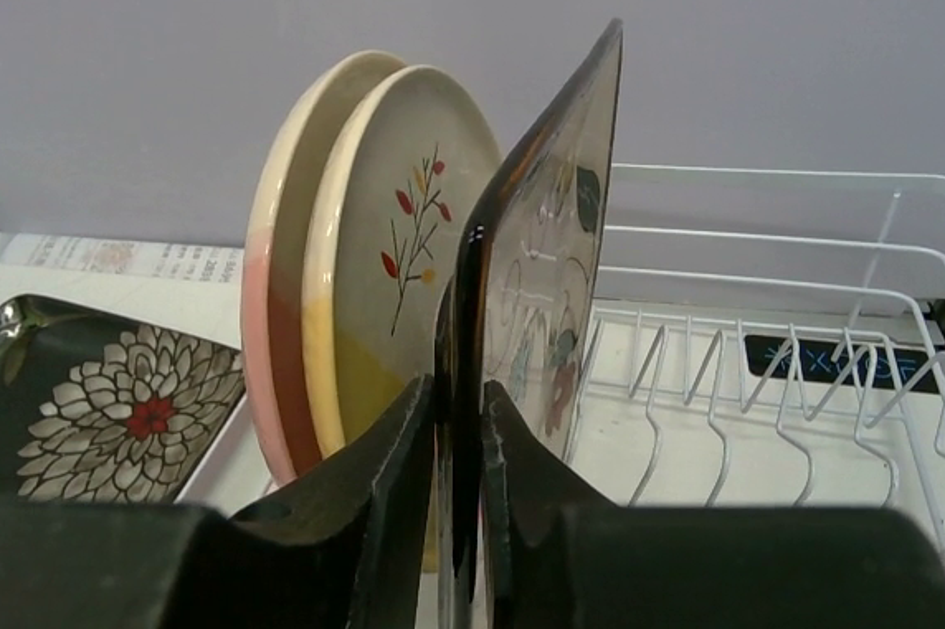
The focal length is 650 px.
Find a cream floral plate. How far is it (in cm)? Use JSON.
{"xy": [306, 137], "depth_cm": 20.2}
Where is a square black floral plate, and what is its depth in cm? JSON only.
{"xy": [85, 405], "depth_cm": 37.3}
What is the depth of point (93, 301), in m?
0.45
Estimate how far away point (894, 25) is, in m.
0.31
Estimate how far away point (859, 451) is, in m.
0.35
